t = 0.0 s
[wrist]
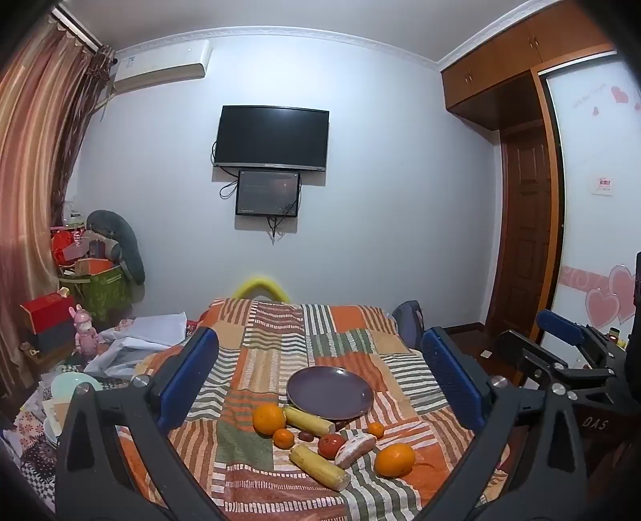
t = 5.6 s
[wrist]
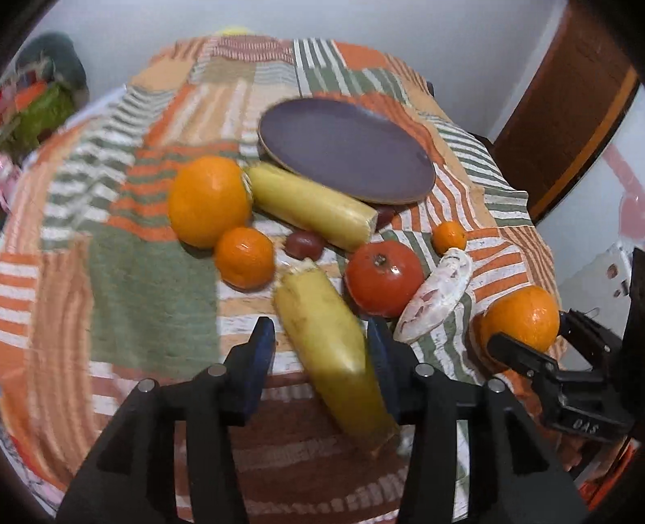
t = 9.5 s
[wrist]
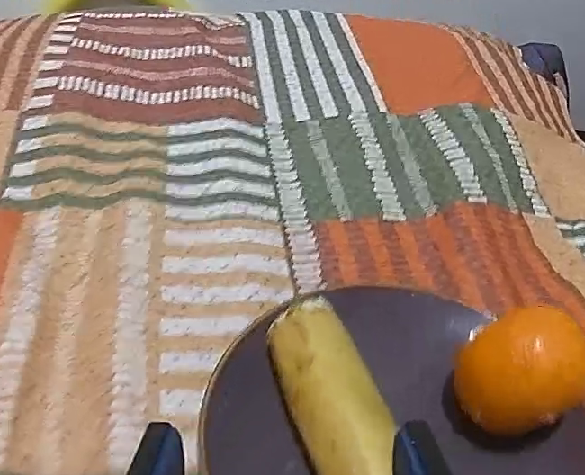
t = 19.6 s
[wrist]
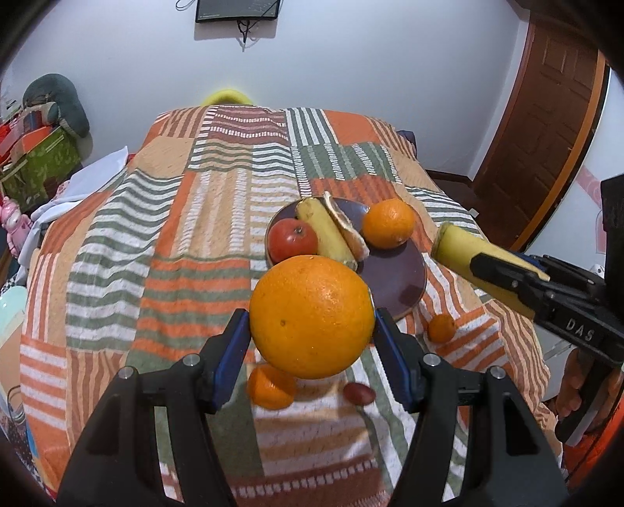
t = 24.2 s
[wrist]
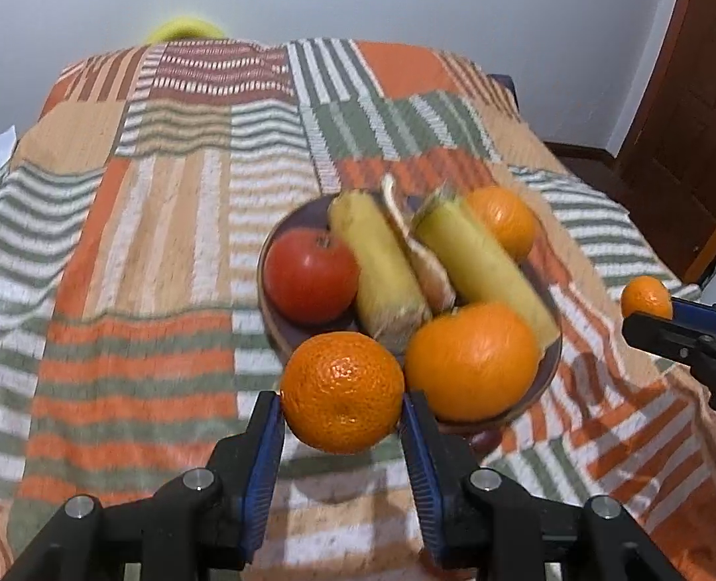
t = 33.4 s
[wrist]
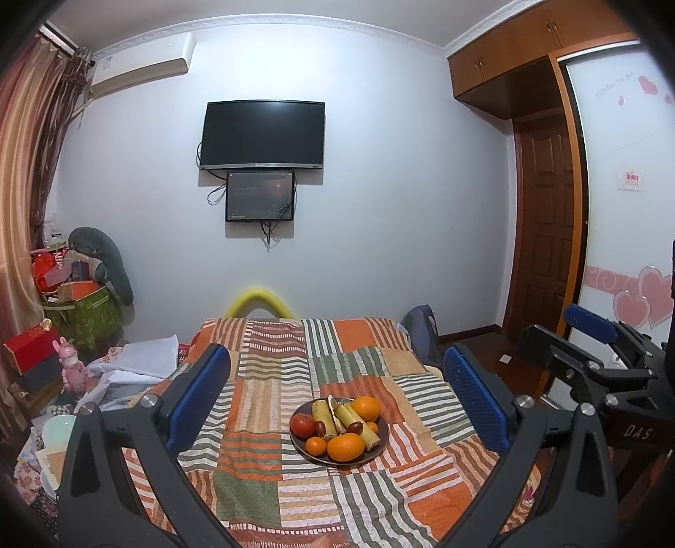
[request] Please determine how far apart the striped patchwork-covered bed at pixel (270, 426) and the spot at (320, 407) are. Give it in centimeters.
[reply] 11 centimeters
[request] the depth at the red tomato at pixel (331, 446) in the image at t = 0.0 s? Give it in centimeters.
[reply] 32 centimeters
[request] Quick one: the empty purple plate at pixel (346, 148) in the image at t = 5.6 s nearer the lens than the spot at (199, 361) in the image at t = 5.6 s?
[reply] no
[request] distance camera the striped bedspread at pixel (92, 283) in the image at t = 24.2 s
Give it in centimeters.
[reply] 21 centimeters
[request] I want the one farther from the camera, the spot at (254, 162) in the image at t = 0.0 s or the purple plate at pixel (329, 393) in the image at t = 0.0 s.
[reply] the spot at (254, 162) in the image at t = 0.0 s
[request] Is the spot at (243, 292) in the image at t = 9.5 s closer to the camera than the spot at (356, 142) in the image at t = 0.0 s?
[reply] yes
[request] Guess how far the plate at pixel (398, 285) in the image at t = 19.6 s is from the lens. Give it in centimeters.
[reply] 26 centimeters
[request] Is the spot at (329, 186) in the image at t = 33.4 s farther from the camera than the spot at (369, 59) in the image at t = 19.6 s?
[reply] yes
